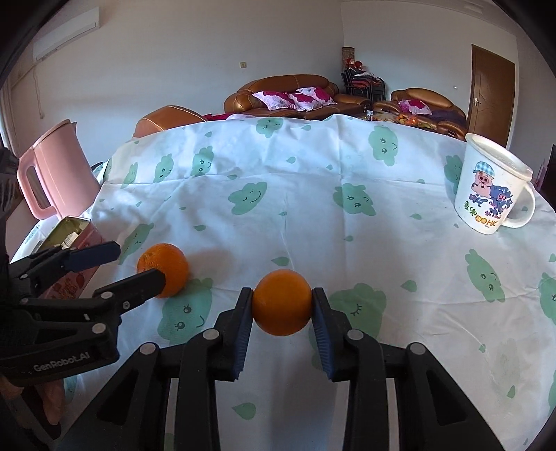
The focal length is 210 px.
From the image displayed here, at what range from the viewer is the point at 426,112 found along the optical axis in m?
2.161

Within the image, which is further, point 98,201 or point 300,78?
point 300,78

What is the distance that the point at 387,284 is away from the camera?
144mm

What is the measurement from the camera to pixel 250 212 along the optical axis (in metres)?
0.229

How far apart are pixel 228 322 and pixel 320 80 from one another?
3.724 m

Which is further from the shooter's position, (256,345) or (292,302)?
(256,345)

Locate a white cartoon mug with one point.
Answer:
[491,194]

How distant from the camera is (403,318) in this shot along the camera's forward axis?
0.123 m

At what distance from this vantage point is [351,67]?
277.9 centimetres

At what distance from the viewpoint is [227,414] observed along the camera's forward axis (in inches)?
3.62

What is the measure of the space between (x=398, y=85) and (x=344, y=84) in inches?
40.75

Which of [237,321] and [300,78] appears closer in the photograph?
[237,321]

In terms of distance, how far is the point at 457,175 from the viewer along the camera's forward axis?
22.0 centimetres

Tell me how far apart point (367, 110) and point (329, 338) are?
359.9 centimetres

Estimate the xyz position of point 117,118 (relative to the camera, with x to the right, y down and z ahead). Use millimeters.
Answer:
(-1730, -1286, 1484)

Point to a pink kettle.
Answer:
(51, 177)

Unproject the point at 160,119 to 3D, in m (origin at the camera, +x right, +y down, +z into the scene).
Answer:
(-0.768, -0.767, 1.045)

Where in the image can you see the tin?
(78, 239)

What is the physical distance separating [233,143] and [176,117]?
1127 millimetres

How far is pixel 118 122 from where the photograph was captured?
151.3cm
